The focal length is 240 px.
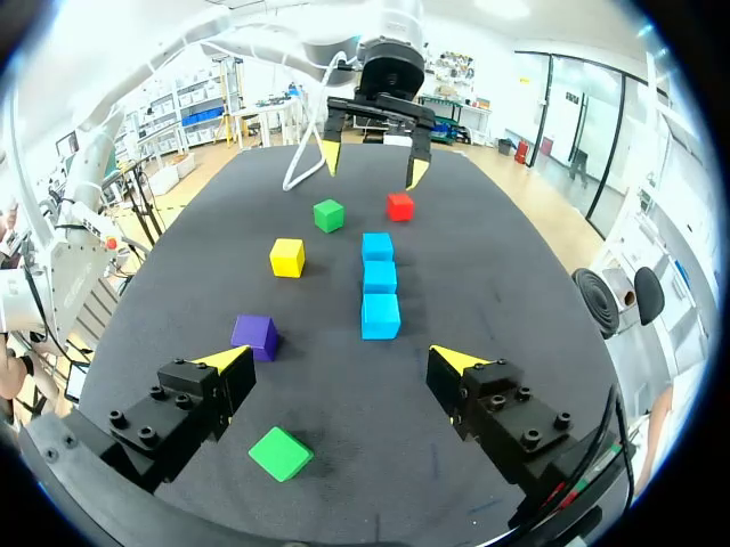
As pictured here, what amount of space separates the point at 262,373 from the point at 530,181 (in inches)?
153.75

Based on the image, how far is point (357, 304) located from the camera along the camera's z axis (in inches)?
9.43

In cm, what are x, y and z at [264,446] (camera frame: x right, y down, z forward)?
(-5.4, 11.7, 11.5)

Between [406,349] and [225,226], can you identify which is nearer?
[406,349]

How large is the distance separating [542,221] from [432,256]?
2.479 meters

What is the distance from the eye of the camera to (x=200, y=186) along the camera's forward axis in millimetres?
2180

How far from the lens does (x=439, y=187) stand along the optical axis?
439mm

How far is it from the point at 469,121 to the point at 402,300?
4929 mm

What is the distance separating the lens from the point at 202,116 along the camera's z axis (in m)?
3.105

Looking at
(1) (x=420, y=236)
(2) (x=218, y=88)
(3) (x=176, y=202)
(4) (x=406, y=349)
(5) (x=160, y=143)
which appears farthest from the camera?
(5) (x=160, y=143)

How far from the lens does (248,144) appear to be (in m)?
3.122

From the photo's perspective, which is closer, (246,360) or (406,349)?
(246,360)

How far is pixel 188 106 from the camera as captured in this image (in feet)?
9.549

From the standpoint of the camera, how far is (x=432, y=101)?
3.233m

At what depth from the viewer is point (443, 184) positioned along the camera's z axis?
0.450 meters

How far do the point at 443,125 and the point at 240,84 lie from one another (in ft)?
11.647

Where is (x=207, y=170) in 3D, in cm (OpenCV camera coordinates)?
(-180.8, -120.7, 252.3)

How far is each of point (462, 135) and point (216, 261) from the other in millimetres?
4691

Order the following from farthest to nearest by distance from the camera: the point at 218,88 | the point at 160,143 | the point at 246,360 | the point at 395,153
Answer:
1. the point at 160,143
2. the point at 218,88
3. the point at 395,153
4. the point at 246,360

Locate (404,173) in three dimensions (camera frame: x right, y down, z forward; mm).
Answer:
(118, -194, 477)

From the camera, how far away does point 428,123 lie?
24.7 cm

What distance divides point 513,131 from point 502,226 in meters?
5.145
